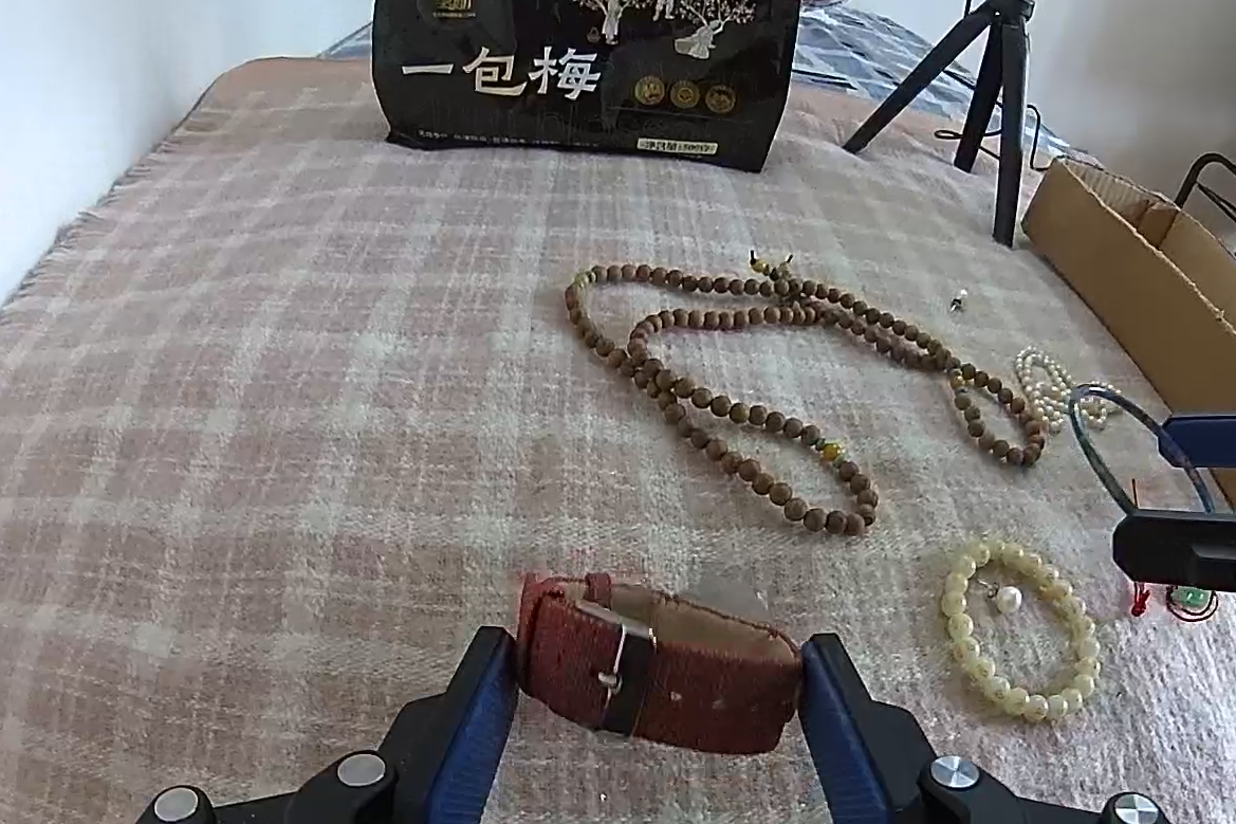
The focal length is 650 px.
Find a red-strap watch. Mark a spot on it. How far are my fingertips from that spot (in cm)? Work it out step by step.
Where the fingertips would meet: at (649, 648), depth: about 13.1 cm
Red-strap watch: at (623, 659), depth: about 10.3 cm
Forward = object depth - fingertip depth = 10.3 - 13.1 = -2.8 cm
Right of the fingertips: about -0.4 cm
Down from the fingertips: about -0.5 cm
Total distance = sqrt(forward^2 + right^2 + down^2) = sqrt((-2.8)^2 + (-0.4)^2 + (-0.5)^2) = 2.9 cm
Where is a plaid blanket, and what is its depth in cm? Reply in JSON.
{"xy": [270, 439], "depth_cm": 18.1}
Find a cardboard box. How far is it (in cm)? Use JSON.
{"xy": [1168, 300], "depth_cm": 25.1}
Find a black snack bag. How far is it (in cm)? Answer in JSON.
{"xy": [517, 23], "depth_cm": 28.6}
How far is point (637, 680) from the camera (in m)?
0.10
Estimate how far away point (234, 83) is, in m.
0.38
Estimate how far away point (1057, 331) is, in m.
0.29
